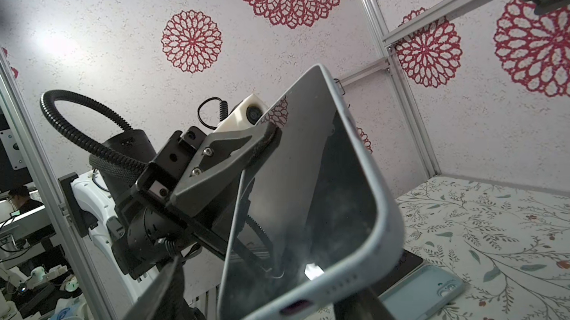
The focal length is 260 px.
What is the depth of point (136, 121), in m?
0.72
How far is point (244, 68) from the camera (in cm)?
77.2
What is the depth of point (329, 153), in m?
0.10
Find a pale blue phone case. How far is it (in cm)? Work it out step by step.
Pixel: (432, 286)
Opposite edges: (410, 276), (437, 311)
Size in pixels = sqrt((437 - 410)**2 + (311 - 276)**2) = 44 px
Real size ~ 7.2 cm
Distance = focal length * real size / size in pixels = 260 * 7.2 / 44 = 42.5 cm
